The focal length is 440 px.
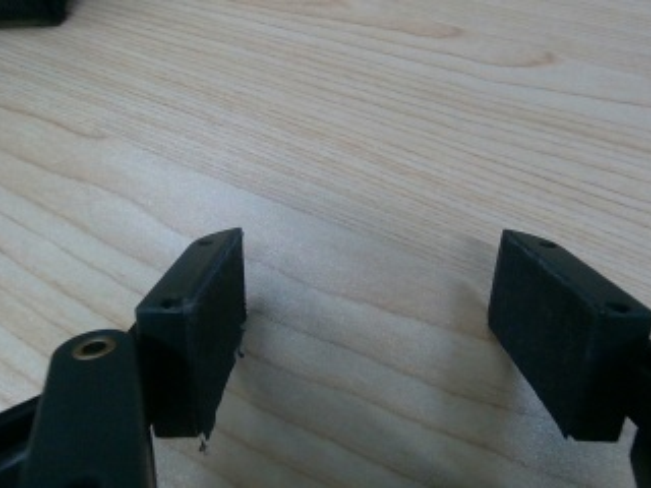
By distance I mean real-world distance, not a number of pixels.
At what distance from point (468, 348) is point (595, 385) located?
0.125 feet

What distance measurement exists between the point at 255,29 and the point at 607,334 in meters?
0.150

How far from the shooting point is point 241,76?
149 millimetres

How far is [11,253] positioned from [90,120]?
1.91 inches

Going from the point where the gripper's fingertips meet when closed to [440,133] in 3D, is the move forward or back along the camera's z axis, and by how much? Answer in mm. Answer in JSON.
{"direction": "forward", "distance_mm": 23}

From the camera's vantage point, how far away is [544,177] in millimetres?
127

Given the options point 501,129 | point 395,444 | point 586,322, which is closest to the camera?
point 586,322

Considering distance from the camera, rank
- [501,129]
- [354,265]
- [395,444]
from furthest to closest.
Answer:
[501,129]
[354,265]
[395,444]

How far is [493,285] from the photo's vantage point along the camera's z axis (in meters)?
0.096

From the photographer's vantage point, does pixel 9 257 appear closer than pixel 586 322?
No

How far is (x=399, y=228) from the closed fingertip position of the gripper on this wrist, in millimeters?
17

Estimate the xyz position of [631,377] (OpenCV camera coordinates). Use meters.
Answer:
(0.045, 0.020, 0.065)

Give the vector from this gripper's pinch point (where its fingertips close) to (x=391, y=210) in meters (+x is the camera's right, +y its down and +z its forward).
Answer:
(0.010, -0.016, 0.010)

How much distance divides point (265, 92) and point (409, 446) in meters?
0.113

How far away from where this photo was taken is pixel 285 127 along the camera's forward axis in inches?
5.41

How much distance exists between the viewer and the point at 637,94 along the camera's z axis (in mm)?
143

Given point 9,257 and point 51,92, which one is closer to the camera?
point 9,257

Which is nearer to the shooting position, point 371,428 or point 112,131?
point 371,428

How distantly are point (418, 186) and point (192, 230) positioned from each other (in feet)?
0.210

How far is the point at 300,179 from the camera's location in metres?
0.127

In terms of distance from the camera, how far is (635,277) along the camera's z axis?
111mm

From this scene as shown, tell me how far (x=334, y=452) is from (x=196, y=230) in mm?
65

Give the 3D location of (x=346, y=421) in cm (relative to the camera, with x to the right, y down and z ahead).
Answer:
(0.5, 3.8, 9.5)

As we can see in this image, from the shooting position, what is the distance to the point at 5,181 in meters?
0.128

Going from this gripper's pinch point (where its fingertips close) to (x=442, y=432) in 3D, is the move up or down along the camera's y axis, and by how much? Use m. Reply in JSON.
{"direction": "down", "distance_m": 0.034}

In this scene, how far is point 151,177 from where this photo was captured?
0.420 ft

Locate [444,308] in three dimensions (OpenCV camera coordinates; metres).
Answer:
(0.029, 0.016, 0.108)
